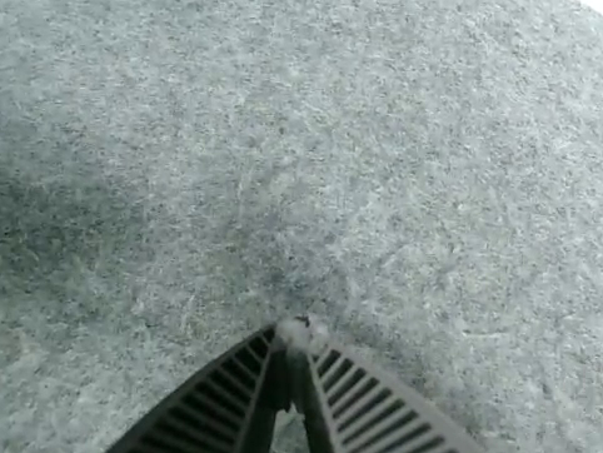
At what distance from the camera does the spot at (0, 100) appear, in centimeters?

approx. 22.8 cm

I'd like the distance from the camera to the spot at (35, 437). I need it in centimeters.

approx. 18.4 cm

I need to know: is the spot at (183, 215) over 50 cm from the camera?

nope

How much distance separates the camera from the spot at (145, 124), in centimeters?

approx. 24.0 cm

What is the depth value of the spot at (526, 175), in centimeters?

approx. 28.3 cm

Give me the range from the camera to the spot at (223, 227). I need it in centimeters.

approx. 23.0 cm

